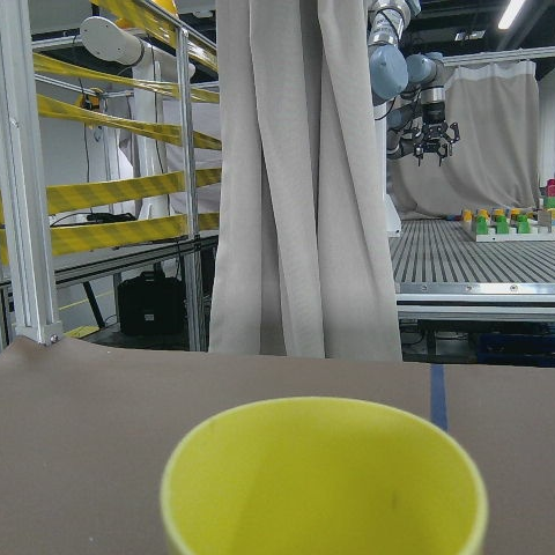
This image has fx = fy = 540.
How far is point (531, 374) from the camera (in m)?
0.427
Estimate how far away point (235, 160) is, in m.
1.001
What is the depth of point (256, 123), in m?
0.983
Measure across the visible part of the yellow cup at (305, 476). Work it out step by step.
Real span ≈ 7.6 cm
Endpoints: (163, 476), (480, 476)
Apparent span = 480 - 163 = 317 px
